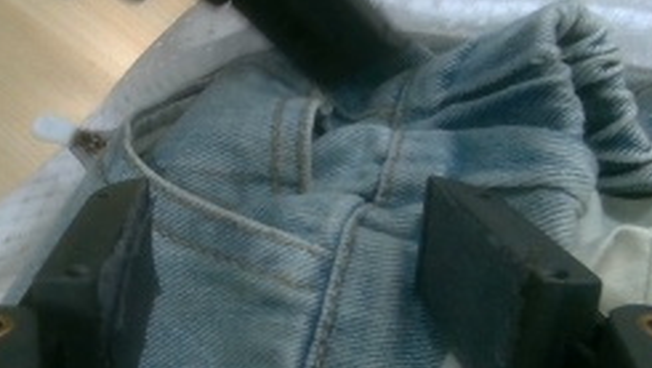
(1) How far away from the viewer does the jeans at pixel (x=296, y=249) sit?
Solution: The distance from the camera to the jeans at pixel (x=296, y=249) is 12.0 centimeters.
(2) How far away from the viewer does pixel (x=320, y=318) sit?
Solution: The distance from the camera to pixel (x=320, y=318) is 11.0 centimeters.
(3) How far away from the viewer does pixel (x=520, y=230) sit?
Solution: The distance from the camera to pixel (x=520, y=230) is 8.7 centimeters.
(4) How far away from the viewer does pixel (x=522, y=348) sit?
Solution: The distance from the camera to pixel (x=522, y=348) is 7.7 centimeters.
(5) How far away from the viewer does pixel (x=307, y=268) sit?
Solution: The distance from the camera to pixel (x=307, y=268) is 11.7 centimeters.
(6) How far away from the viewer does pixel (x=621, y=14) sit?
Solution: The distance from the camera to pixel (x=621, y=14) is 17.2 centimeters.
